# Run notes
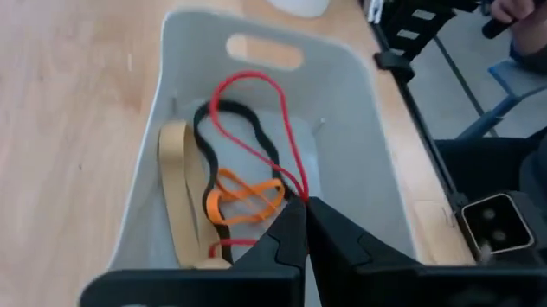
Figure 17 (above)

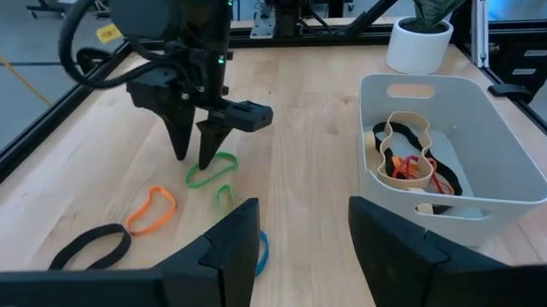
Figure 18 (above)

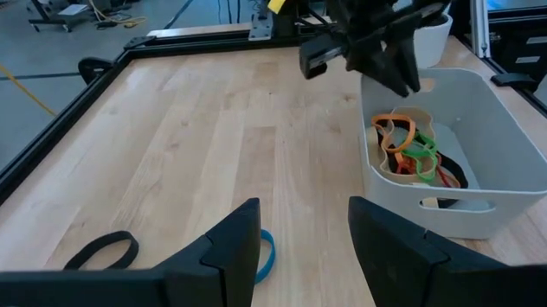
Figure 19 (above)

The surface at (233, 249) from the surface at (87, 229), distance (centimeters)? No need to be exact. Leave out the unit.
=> 32
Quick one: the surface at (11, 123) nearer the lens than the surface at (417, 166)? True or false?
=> false
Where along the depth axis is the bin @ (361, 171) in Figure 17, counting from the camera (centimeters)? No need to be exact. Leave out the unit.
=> 18
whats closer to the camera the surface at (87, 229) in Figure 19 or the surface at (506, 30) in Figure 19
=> surface at (87, 229) in Figure 19
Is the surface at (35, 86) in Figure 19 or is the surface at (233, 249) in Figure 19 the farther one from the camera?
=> surface at (35, 86) in Figure 19
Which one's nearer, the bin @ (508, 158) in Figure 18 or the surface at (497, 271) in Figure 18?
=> surface at (497, 271) in Figure 18
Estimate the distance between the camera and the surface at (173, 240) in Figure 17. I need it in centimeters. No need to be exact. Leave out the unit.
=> 17
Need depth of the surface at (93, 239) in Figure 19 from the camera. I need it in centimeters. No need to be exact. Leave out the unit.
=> 30
